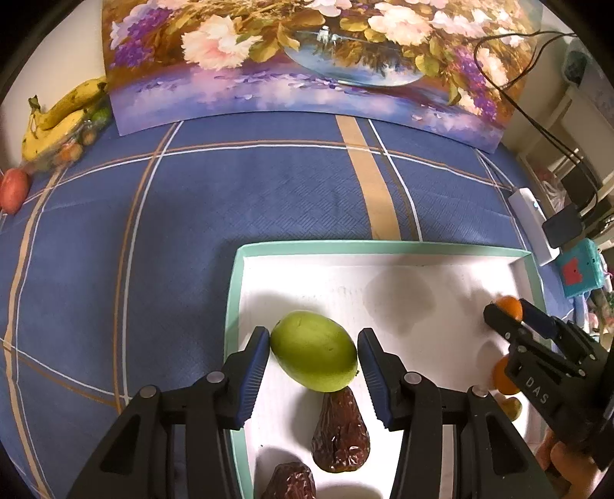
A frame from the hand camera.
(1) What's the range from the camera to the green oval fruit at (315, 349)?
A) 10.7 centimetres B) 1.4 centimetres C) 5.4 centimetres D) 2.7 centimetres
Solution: A
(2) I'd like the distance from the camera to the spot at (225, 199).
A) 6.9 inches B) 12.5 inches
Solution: A
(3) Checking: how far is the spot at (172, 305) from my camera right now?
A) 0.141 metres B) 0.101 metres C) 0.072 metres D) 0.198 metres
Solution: A
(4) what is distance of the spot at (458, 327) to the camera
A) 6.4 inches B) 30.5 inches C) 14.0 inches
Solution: A
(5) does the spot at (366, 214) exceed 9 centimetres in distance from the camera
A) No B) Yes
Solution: B
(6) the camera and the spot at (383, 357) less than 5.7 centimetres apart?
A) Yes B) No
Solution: B
